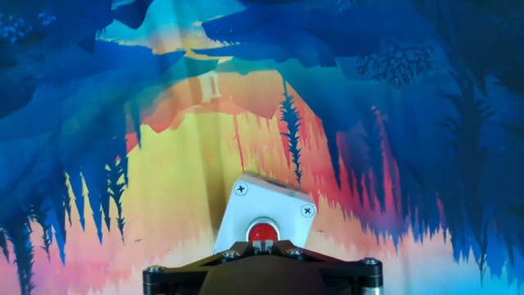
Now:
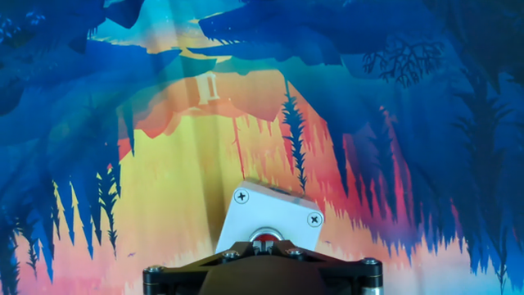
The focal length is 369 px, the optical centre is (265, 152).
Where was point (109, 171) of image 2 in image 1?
[117, 163]
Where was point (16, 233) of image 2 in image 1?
[31, 220]
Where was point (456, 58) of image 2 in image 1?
[445, 61]
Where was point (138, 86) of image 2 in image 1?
[145, 84]
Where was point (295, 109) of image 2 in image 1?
[292, 107]
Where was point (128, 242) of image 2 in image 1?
[135, 229]
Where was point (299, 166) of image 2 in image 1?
[295, 161]
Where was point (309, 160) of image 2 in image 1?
[305, 155]
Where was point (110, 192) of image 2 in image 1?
[118, 183]
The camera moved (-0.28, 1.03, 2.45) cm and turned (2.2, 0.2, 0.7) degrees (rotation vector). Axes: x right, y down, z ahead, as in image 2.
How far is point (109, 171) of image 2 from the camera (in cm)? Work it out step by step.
Same point in image 1: (117, 163)
Lens distortion: small
Corrected for the turn = (117, 163) rotated by (-2.2, -0.2, -0.7) degrees = (115, 179)
Shift in y = 179 - 171 = 8 px, too small to triangulate
Depth ≈ 36.9 cm
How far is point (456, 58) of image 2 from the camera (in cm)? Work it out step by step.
Same point in image 1: (445, 61)
Lens distortion: small
Corrected for the turn = (445, 61) rotated by (-2.2, -0.2, -0.7) degrees = (441, 74)
Shift in y = 74 - 58 = 16 px
Pixels from centre = 74 - 152 = -78 px
Depth = (focal length * move down - pixels from centre * move ahead) / shift = (369 * 1.03 - (-78) * 2.45) / 16 = (380.07 - (-191.1)) / 16 = 571.17 / 16 = 35.7 cm
